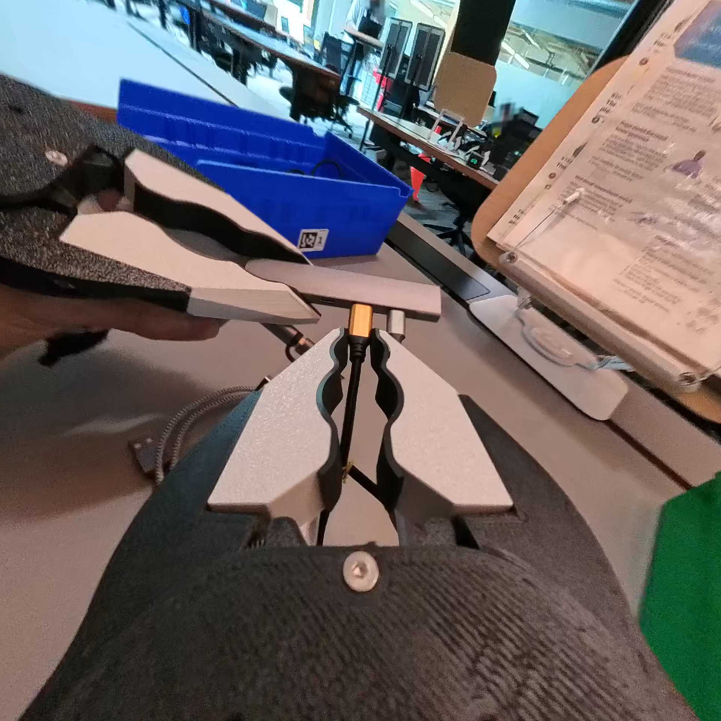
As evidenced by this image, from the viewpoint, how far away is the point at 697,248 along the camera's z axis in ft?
0.91

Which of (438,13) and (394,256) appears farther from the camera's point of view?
(438,13)

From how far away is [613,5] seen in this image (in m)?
4.36

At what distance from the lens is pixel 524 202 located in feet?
1.12

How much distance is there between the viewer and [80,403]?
0.605 feet

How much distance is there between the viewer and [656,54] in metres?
0.29

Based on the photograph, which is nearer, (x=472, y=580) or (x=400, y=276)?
(x=472, y=580)

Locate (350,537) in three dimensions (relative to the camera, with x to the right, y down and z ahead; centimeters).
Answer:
(-0.6, 10.8, 18.5)

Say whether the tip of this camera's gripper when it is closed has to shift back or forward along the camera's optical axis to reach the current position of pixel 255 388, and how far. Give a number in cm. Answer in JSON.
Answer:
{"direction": "forward", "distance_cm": 7.1}

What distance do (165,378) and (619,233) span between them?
43.0 cm

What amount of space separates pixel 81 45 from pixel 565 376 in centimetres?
113.8

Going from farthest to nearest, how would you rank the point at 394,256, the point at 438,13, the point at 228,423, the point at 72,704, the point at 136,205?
the point at 438,13 > the point at 394,256 > the point at 136,205 > the point at 228,423 > the point at 72,704

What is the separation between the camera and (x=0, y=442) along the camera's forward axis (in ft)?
0.52

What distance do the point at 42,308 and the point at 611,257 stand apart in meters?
0.43

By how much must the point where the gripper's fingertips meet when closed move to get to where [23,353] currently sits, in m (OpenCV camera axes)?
(-0.215, 0.010, 0.040)

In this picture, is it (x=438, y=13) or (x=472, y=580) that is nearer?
(x=472, y=580)

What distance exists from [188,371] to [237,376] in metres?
0.03

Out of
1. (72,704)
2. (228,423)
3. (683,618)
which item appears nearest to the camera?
(72,704)

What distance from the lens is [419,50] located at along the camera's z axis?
2159 mm

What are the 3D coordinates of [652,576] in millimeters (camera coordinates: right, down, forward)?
(227, 168, 235)

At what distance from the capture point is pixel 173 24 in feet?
12.58

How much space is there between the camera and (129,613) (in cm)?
4.8

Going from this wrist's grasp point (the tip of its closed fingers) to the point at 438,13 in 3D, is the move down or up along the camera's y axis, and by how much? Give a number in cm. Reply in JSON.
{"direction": "up", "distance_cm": 546.9}

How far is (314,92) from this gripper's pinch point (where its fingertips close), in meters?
3.89

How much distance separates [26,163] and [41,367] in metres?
0.14

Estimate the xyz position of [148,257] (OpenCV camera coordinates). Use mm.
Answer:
(-80, -39, 115)

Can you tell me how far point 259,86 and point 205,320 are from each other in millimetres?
5092
